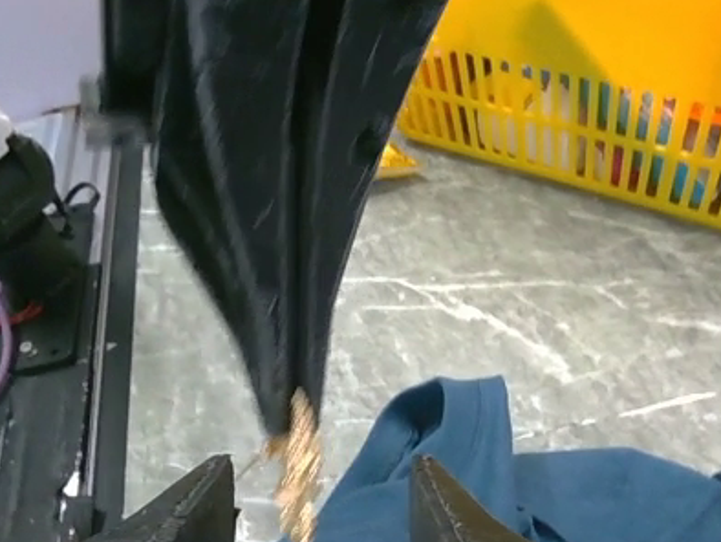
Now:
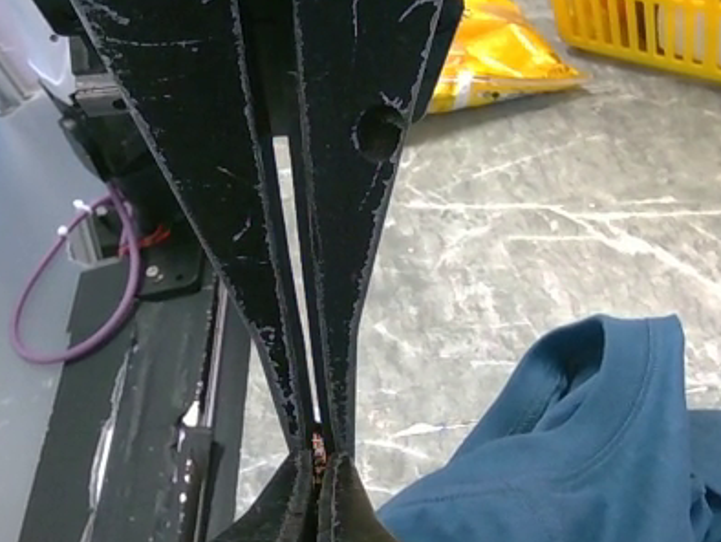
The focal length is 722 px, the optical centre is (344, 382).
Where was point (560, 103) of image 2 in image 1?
[402, 188]
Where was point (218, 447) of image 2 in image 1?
[100, 514]
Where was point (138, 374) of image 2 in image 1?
[15, 448]
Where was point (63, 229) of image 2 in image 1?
out of view
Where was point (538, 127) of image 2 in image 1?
[384, 209]
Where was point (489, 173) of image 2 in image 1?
hidden
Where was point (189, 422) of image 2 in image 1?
[70, 492]
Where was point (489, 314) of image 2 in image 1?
[349, 377]
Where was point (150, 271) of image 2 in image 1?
[24, 347]
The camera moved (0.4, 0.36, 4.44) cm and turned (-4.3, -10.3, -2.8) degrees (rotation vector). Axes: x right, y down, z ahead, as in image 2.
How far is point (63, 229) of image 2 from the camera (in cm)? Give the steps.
Same point in image 1: out of view, so can't triangulate
Depth by eye ~ 63.7 cm
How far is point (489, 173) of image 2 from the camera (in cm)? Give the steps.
Same point in image 1: hidden, so can't triangulate
Depth by eye ~ 53.3 cm
